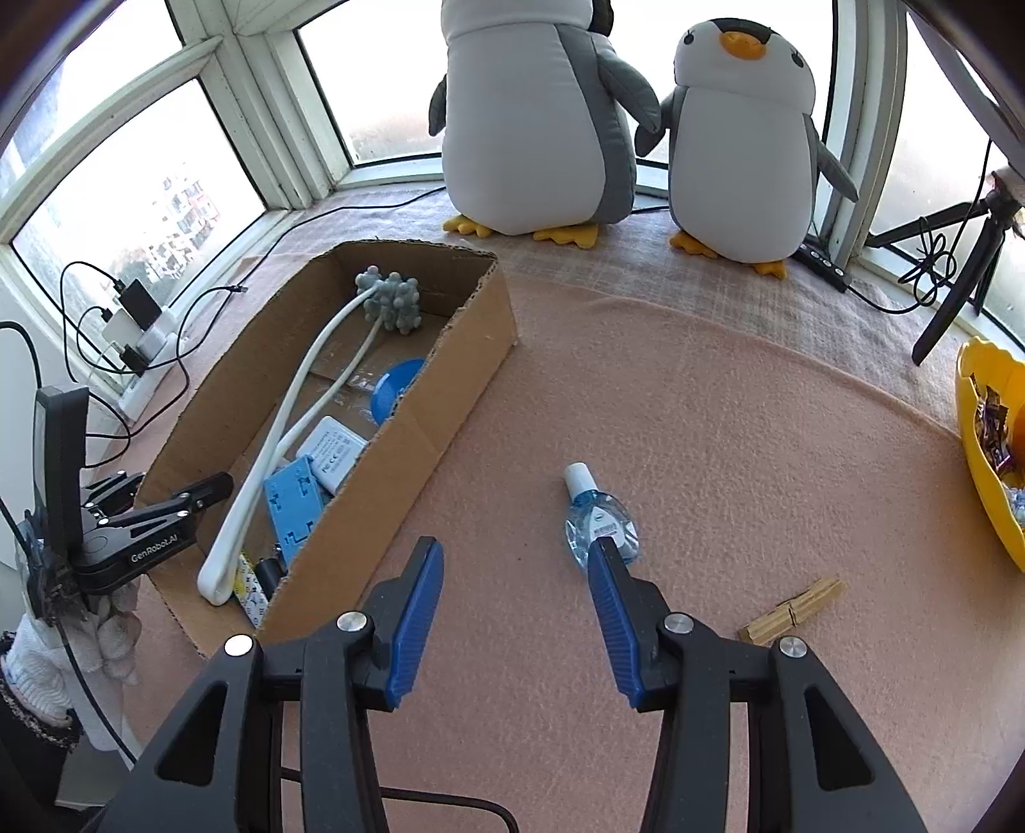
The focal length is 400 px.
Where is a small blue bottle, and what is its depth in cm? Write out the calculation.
Position in the image: (596, 513)
Edges: (566, 519), (625, 509)
Span in pixels = sqrt((625 - 566)**2 + (519 - 509)**2) = 60 px
Actual span ~ 2.8 cm
Depth = focal length * actual span / span in pixels = 400 * 2.8 / 60 = 18.7 cm
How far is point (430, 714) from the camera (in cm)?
15.6
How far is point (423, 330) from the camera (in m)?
0.27
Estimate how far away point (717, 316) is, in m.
0.24
